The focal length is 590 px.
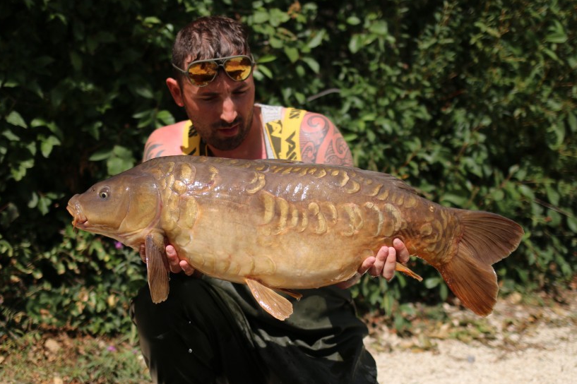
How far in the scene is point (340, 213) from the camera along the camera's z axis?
2132 millimetres

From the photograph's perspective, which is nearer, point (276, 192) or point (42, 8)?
point (276, 192)

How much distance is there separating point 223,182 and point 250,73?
29.1 inches

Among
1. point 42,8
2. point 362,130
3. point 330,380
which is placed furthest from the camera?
point 362,130

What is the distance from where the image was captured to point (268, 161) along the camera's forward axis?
228 cm

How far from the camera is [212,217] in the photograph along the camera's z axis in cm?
206

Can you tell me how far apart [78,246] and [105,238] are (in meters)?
0.18

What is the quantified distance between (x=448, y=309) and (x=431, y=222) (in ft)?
7.88

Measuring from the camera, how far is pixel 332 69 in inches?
171

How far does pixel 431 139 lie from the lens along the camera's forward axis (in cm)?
435

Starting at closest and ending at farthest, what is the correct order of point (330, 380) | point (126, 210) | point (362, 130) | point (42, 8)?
point (126, 210)
point (330, 380)
point (42, 8)
point (362, 130)

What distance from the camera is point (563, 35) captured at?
3.98 metres

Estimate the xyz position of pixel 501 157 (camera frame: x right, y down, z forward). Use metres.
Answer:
(1.59, -0.26, 4.42)

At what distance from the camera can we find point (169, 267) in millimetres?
2178

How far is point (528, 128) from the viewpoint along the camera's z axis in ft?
14.3

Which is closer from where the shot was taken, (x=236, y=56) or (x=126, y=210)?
(x=126, y=210)

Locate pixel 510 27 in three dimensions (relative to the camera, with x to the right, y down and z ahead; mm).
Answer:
(1543, -1143, 4102)

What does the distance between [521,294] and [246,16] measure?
2.91 meters

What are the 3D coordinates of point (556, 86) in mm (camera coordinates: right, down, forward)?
(1895, -748, 4182)

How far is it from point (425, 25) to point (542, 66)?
2.86 ft

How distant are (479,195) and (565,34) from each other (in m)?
1.25

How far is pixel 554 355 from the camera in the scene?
3750 millimetres

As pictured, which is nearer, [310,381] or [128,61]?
[310,381]
